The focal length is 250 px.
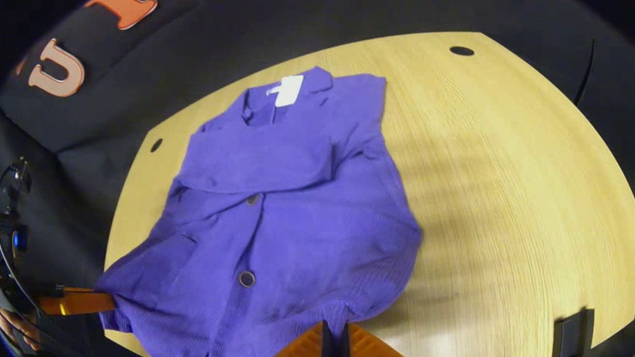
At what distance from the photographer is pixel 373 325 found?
195 mm

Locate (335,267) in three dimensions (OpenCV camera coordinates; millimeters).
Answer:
(18, 101, 234)

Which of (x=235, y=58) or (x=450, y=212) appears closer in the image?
(x=450, y=212)

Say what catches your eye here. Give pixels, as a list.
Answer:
- black wall cloth [310,6]

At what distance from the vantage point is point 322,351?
0.303 feet

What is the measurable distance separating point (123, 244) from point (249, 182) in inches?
16.38

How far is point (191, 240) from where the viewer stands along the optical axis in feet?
1.057

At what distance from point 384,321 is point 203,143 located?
0.460 meters

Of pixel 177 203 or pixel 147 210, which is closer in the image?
pixel 177 203

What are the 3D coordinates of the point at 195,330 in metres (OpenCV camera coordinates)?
(-0.155, 0.201, 0.221)

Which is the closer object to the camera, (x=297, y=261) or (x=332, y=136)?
(x=297, y=261)

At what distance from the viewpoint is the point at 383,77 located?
1.307 ft

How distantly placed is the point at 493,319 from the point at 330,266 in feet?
0.601

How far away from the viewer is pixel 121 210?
21.03 inches

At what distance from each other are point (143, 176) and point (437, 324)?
28.98 inches

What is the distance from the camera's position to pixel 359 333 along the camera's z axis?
0.362ft

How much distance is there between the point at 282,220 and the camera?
0.293 m

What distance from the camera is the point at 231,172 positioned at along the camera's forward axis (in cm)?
35.5
